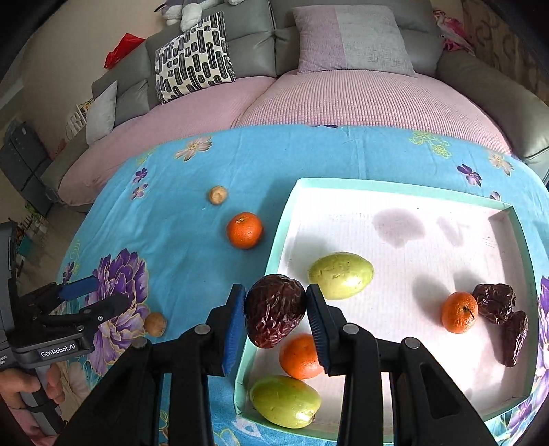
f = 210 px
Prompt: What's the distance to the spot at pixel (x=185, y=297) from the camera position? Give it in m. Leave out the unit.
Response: 0.204

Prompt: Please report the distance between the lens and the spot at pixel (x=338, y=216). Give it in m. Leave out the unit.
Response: 0.215

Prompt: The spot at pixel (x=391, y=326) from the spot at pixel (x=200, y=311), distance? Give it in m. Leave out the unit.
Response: 0.179

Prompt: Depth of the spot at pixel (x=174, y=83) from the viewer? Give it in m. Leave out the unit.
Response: 0.645

